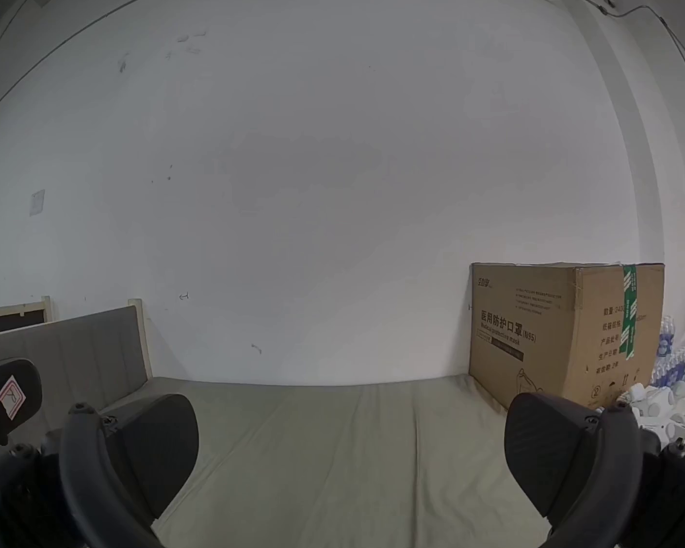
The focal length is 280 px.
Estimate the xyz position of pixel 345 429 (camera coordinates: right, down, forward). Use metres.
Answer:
(0.006, 0.478, 0.761)

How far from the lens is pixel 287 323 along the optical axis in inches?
43.31

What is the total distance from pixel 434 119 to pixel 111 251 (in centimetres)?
169.0

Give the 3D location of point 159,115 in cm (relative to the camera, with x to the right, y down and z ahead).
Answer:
(-94.6, -80.2, 105.3)

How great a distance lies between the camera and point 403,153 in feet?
3.52

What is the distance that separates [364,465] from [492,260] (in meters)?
0.96

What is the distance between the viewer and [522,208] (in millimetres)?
1079

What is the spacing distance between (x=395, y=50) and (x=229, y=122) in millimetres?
875

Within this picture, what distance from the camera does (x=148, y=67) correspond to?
1.04 meters

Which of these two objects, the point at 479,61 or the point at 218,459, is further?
the point at 479,61

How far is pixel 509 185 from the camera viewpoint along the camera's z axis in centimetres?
107.4

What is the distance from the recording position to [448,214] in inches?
42.76

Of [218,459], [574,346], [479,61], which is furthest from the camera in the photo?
[479,61]

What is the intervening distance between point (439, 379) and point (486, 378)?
208 mm

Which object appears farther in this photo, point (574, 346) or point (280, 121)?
point (280, 121)

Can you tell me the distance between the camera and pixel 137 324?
1.04 metres

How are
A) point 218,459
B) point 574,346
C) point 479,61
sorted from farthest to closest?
1. point 479,61
2. point 218,459
3. point 574,346

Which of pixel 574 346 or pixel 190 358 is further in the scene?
pixel 190 358

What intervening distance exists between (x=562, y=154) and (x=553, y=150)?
0.07 meters

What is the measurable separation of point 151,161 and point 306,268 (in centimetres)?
94.6

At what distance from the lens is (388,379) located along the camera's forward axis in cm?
111.1

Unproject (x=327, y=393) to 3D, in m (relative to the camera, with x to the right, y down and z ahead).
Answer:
(-0.060, 0.470, 1.022)

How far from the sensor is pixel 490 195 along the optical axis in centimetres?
107.9
